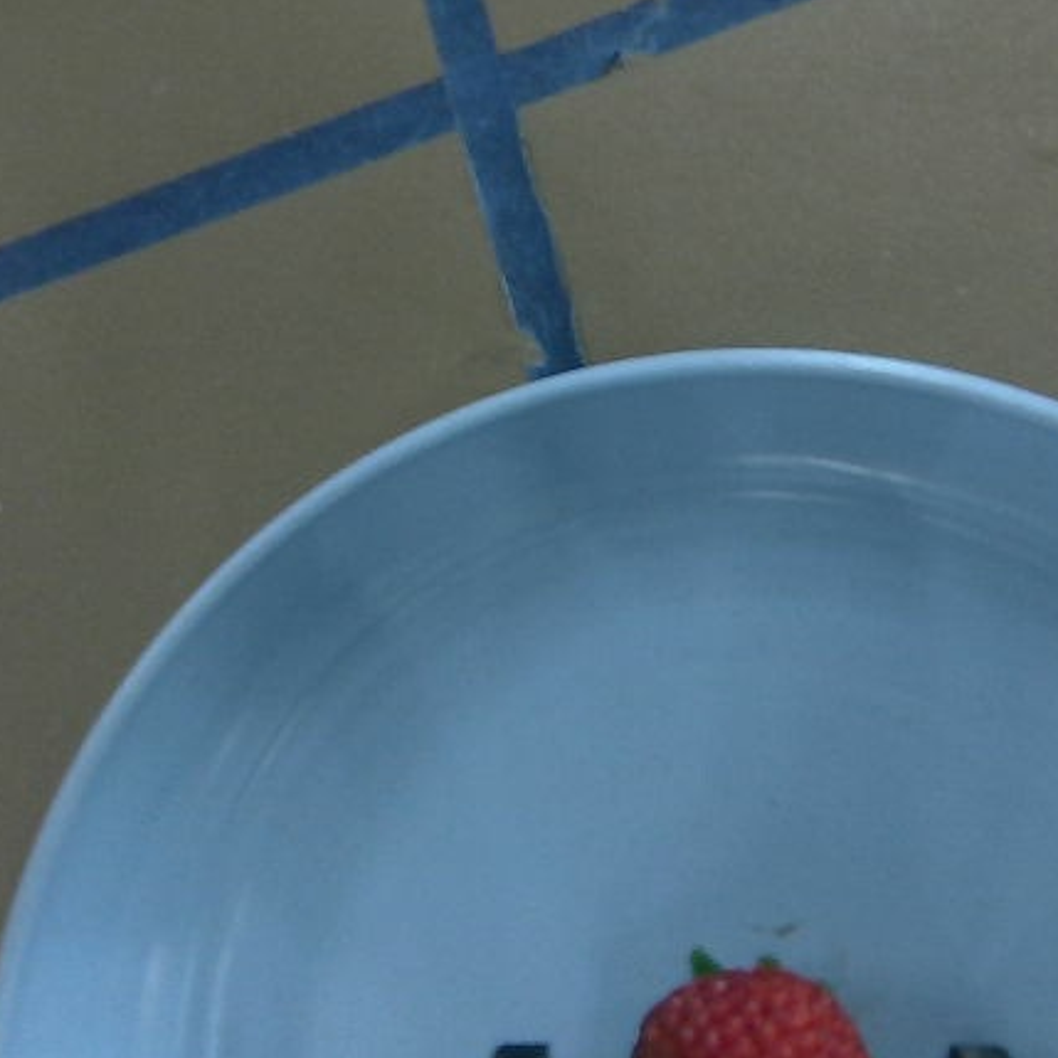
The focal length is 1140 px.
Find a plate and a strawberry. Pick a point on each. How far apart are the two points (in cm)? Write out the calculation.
Plate: pixel (869, 672), depth ≈ 15.6 cm
Strawberry: pixel (738, 1024), depth ≈ 13.2 cm
Difference across the image ≈ 4.2 cm
Depth difference = 15.6 − 13.2 = 2.4 cm
Distance = √(difference across the image² + depth difference²) = √(4.2² + 2.4²) = 4.8 cm
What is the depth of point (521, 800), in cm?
16.3
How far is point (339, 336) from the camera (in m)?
0.182
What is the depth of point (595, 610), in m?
0.163
